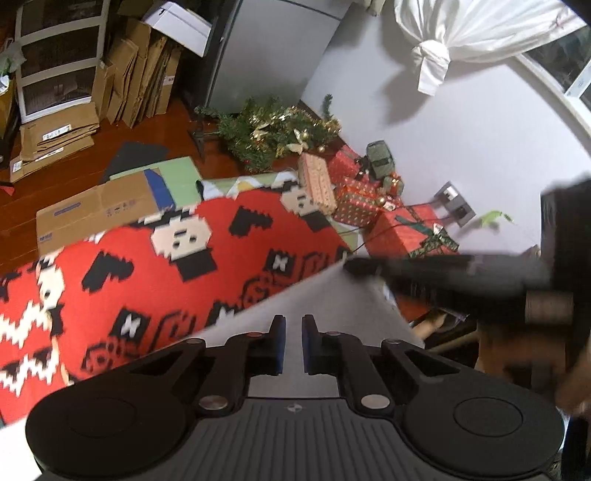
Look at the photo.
[INFO] distance the floor at (74,177) to the red blanket at (184,266): 88.9 cm
[INFO] camera depth of the floor at (74,177): 68.7 cm
[INFO] pixel (332,68) / pixel (81,189) distance: 122.9 cm
[INFO] pixel (81,189) depth from viewpoint: 68.1 cm
[INFO] estimated depth of the red blanket at (184,266): 19.2 cm
[INFO] pixel (271,94) to pixel (138,154) straight line: 70.8 cm
